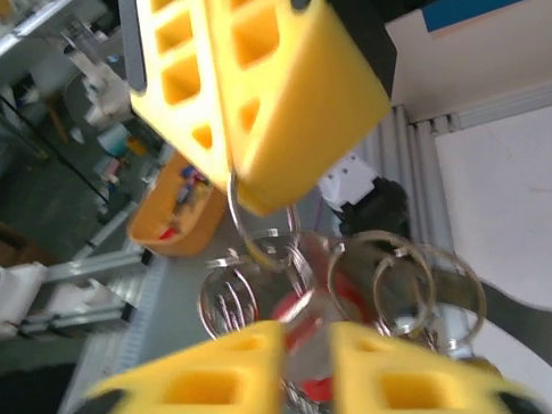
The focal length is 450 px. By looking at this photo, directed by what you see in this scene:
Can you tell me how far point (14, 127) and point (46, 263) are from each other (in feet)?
4.845

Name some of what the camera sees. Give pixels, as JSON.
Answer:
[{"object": "keyring", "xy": [235, 216]}]

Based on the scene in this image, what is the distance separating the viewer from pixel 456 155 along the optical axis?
0.681 metres

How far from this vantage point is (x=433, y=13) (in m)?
0.657

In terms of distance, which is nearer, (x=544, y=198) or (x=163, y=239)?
(x=544, y=198)

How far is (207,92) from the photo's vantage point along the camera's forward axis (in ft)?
0.288

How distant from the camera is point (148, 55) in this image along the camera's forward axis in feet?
0.323

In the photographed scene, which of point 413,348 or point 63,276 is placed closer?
point 413,348

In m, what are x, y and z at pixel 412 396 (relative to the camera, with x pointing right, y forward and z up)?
(0.022, 0.074, -0.031)

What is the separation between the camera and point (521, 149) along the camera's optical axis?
62.8 cm

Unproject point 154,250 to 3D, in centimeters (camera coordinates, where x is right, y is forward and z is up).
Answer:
(-22.4, 84.8, -8.0)

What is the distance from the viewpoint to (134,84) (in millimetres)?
100

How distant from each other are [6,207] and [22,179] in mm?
314

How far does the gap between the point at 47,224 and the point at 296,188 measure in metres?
3.261

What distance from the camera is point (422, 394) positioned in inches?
2.88

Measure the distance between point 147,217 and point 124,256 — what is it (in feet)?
0.288

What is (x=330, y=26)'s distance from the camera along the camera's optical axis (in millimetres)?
78

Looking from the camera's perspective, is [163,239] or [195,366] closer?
[195,366]
